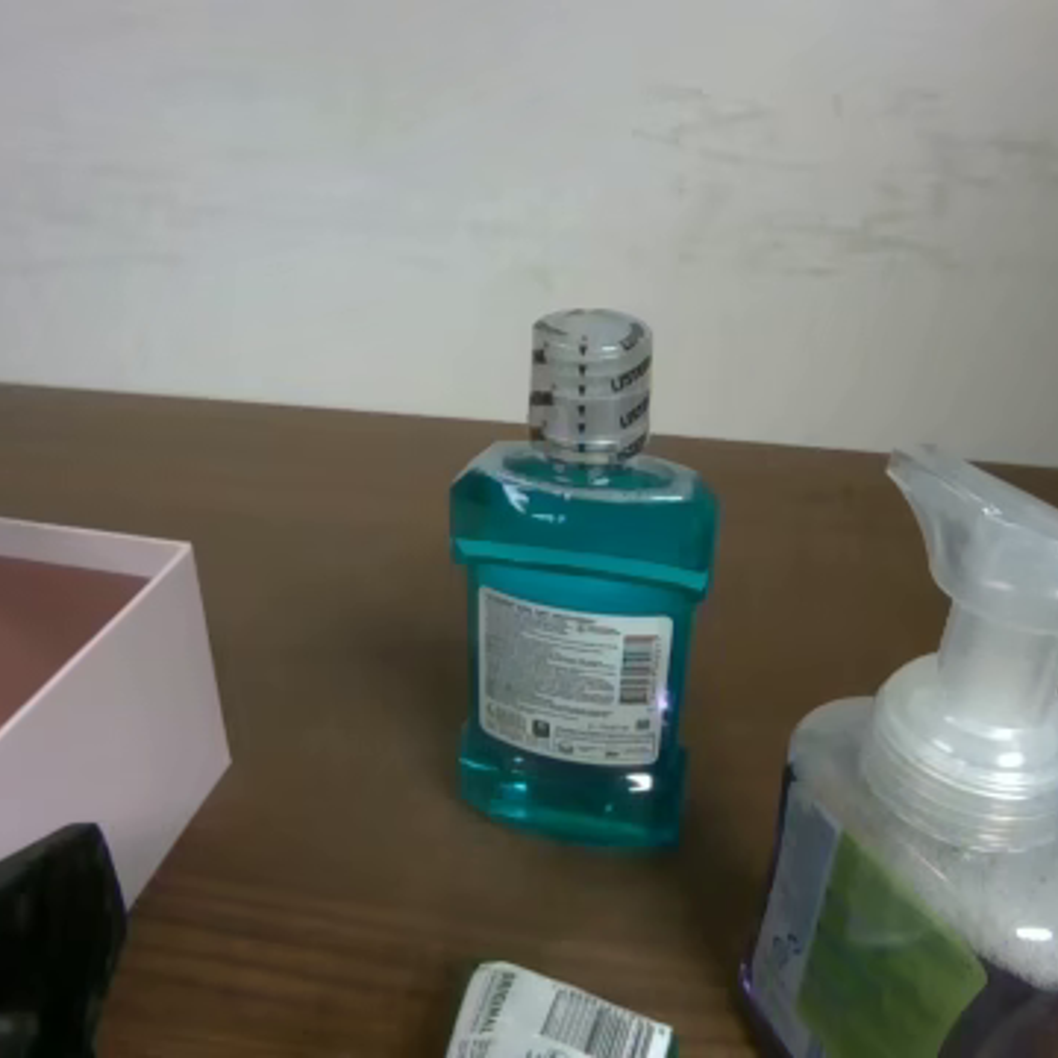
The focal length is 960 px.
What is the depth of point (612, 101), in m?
0.53
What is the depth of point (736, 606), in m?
0.46
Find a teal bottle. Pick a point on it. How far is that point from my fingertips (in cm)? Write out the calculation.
Where the fingertips would meet: pixel (574, 876), depth ≈ 9.5 cm
Teal bottle: pixel (580, 515), depth ≈ 25.7 cm
Forward = object depth - fingertip depth = 25.7 - 9.5 = 16.2 cm
Right of the fingertips ≈ 0.1 cm
Down from the fingertips ≈ -3.8 cm
Total distance = √(forward² + right² + down²) = √(16.2² + 0.1² + (-3.8)²) = 16.6 cm
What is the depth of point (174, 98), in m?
0.56
